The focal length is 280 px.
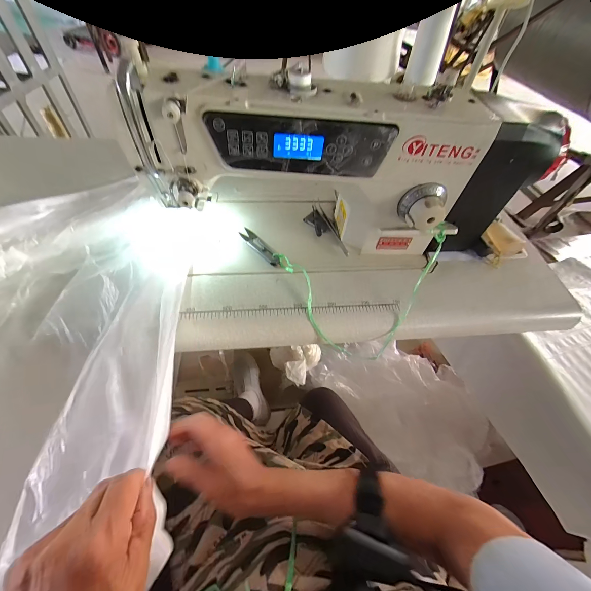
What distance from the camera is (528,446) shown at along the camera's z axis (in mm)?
536

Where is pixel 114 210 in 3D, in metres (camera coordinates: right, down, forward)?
(-0.281, -0.132, 0.438)

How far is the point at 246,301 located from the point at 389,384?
0.570 meters

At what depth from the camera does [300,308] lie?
0.402 meters

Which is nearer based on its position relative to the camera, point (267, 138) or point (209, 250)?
point (267, 138)

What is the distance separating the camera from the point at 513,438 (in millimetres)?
567

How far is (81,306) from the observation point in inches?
14.21

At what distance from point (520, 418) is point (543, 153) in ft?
1.605

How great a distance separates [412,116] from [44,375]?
52.7 centimetres

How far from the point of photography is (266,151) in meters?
0.323

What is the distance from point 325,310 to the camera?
406mm

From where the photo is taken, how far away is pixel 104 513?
17.8cm

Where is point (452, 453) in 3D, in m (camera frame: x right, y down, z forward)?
(0.350, 0.352, 0.630)

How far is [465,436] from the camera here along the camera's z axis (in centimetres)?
74.2

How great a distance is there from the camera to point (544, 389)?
53.6 centimetres

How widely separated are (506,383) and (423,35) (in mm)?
705

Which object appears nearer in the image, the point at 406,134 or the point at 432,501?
the point at 432,501

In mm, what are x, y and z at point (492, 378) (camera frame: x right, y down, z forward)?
(434, 182, 621)

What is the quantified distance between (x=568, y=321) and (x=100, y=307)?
25.43 inches

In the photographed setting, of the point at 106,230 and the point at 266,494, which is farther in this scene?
the point at 106,230

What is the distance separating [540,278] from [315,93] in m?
0.432

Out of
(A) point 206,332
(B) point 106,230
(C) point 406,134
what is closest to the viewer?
(C) point 406,134

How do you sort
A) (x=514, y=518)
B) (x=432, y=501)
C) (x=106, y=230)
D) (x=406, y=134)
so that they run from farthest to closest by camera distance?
(x=514, y=518), (x=106, y=230), (x=406, y=134), (x=432, y=501)
